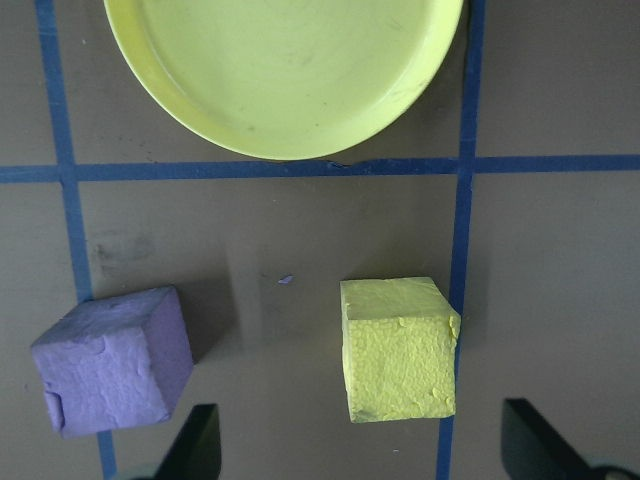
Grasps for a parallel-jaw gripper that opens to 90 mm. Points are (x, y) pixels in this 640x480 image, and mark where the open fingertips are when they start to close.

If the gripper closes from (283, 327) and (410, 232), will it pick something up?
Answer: No

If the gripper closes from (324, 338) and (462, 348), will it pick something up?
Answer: Yes

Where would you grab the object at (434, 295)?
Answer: [[331, 383], [458, 300]]

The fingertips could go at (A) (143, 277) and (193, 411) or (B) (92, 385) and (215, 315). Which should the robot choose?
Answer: A

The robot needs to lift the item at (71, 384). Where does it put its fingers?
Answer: [[52, 315], [186, 398]]

